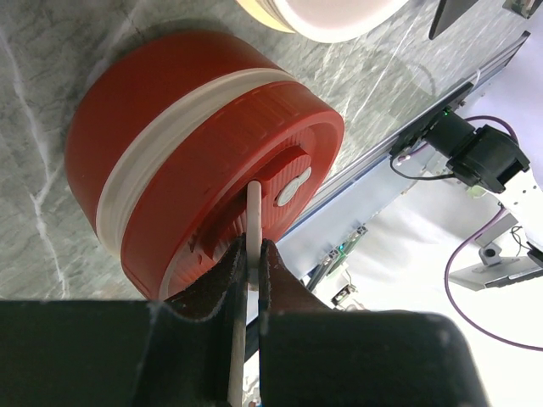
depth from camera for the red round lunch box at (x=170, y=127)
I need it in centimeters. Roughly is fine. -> 11
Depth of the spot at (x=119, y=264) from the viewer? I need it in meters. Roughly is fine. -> 0.24
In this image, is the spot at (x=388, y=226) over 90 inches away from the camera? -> Nope.
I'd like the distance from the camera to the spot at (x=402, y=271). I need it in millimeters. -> 1536
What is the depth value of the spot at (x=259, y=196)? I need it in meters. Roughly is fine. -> 0.13
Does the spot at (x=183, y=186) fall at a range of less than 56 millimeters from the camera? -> Nope.
